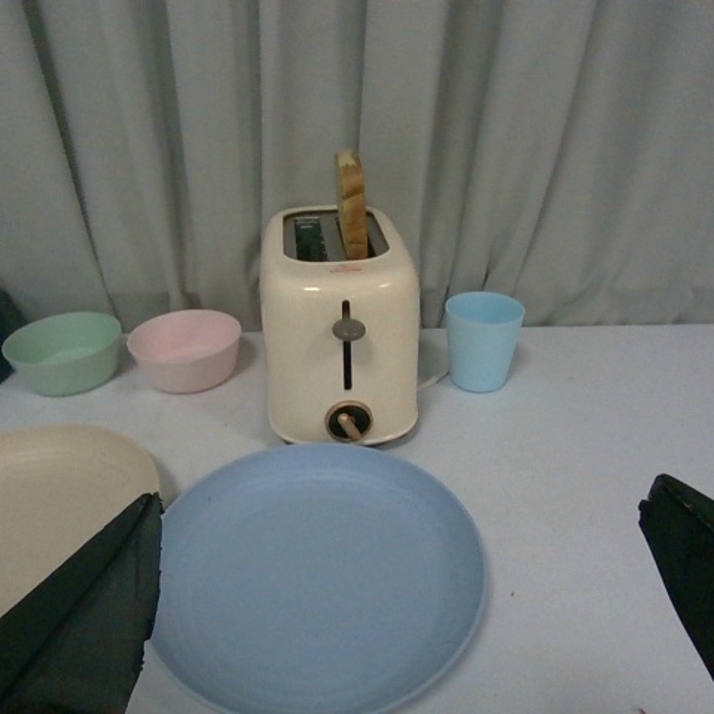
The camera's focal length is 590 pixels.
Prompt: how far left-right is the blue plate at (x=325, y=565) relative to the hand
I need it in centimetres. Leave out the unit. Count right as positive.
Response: -1.3

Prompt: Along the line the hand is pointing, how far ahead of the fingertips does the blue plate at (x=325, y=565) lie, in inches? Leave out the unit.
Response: 8.3

